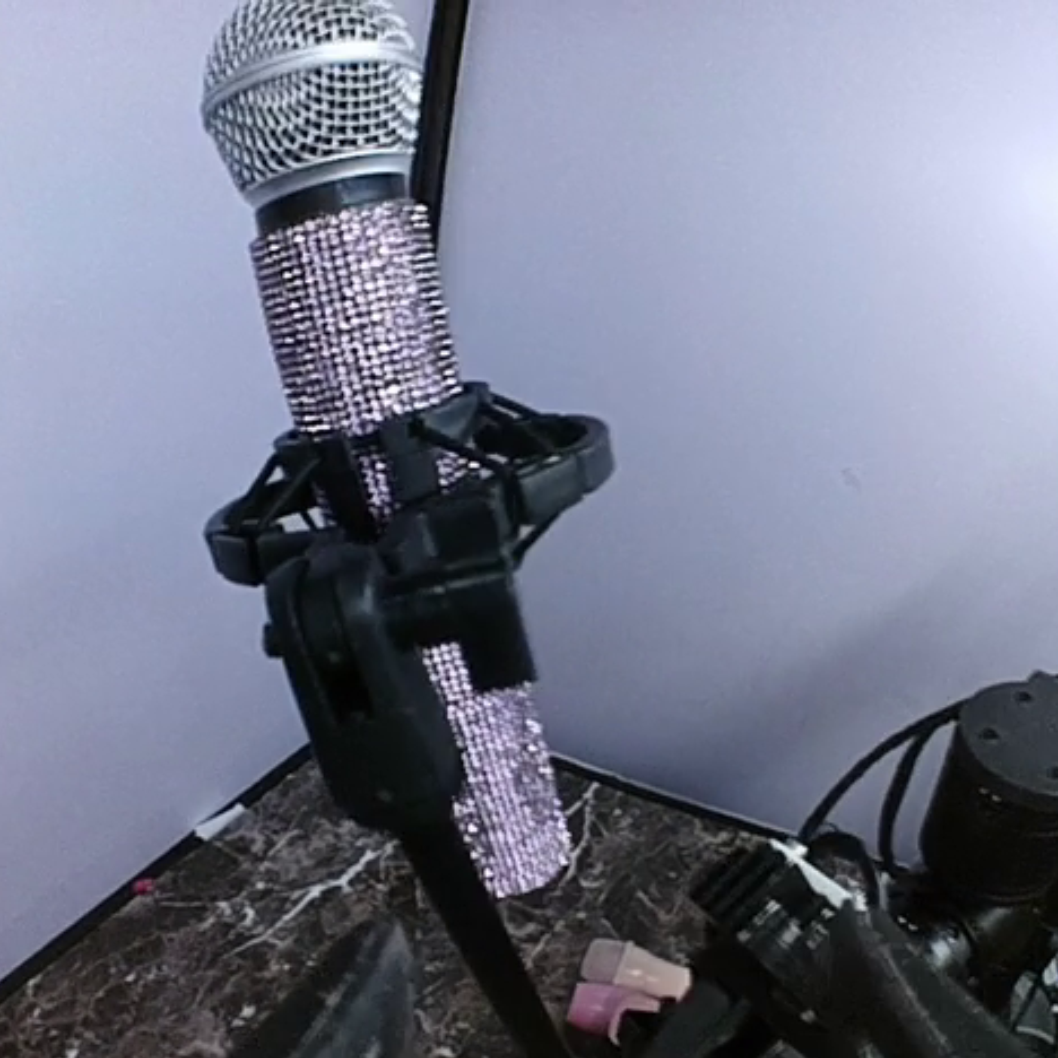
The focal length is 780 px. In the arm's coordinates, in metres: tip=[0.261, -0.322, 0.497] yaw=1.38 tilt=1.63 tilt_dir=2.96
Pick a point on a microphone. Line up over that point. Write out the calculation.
Microphone: pixel (313, 80)
Going straight down, the gripper lands: below the picture
Offset right in the picture ≈ -0.076 m
Offset up in the picture ≈ 0.081 m
Picture right, in the arm's axes = (cos(yaw), sin(yaw)) = (cos(1.38), sin(1.38)) = (0.190, 0.982)
Picture up, in the arm's axes = (-sin(yaw), cos(yaw)) = (-0.982, 0.190)
Move = offset right * picture right + offset up * picture up = -0.076 * (0.190, 0.982) + 0.081 * (-0.982, 0.190) = (-0.094, -0.059) m
Target = tip + move = (0.261, -0.322) + (-0.094, -0.059) = (0.167, -0.381) m
Distance to move = sqrt((-0.094)^2 + (-0.059)^2) = 0.111 m
Lined up before the move (within 0.02 m)? 0.111 >= 0.02, so no
